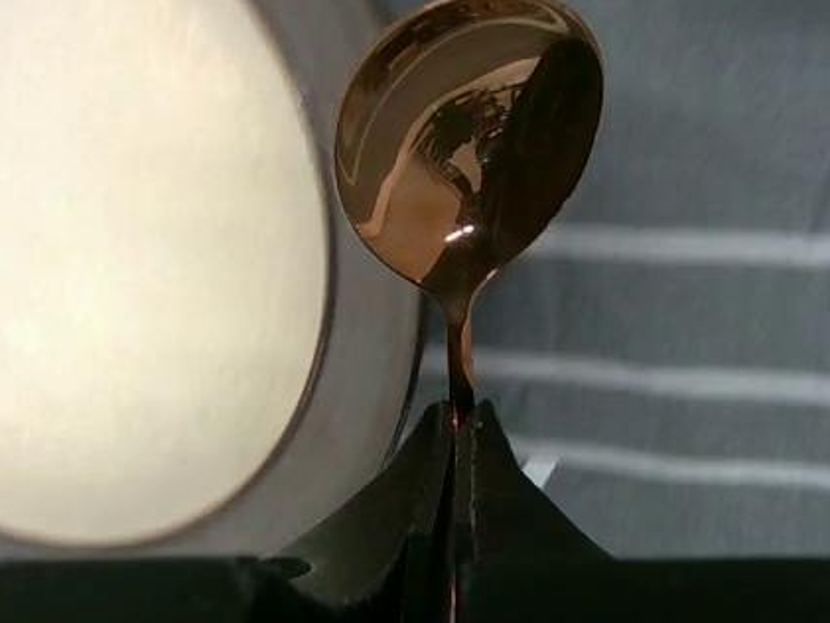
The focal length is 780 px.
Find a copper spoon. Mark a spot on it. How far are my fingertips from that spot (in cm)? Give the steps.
Where the fingertips would meet: pixel (463, 418), depth ≈ 14.9 cm
Copper spoon: pixel (472, 135), depth ≈ 11.8 cm
Forward = object depth - fingertip depth = 11.8 - 14.9 = -3.1 cm
Right of the fingertips ≈ 0.2 cm
Down from the fingertips ≈ -4.7 cm
Distance = √(forward² + right² + down²) = √((-3.1)² + 0.2² + (-4.7)²) = 5.6 cm
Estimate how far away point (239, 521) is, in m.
0.19
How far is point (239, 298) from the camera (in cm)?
18.4
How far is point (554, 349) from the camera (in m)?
0.18
